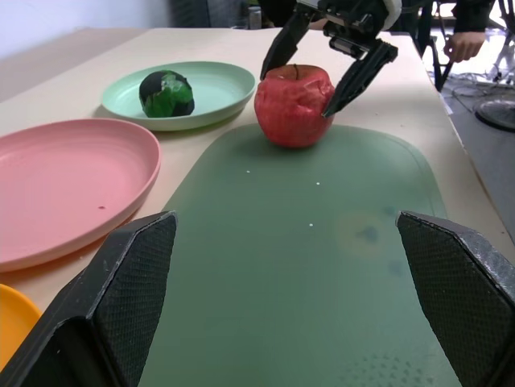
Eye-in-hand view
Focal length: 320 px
The fruit @ (165, 90) has a width of 56 mm.
